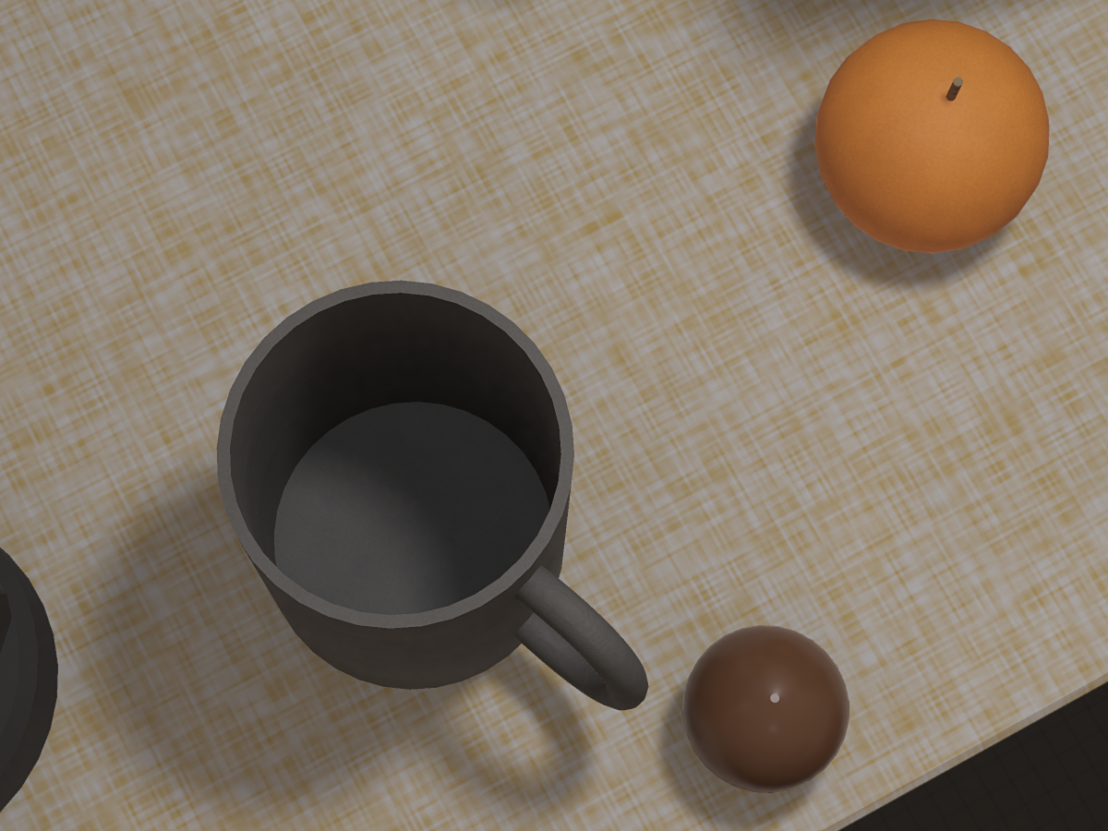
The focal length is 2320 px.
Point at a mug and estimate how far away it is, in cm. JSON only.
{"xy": [414, 492], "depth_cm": 62.8}
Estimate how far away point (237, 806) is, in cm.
61.0
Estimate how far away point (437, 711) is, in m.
0.62
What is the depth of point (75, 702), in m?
0.62
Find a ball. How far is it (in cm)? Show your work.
Pixel: (765, 708)
Endpoints: (702, 654), (829, 763)
Size in the image = sqrt((829 - 702)**2 + (763 - 654)**2) = 167 px
True size ~ 4.2 cm
Depth = focal length * true size / size in the image = 2320 * 4.2 / 167 = 58.3 cm
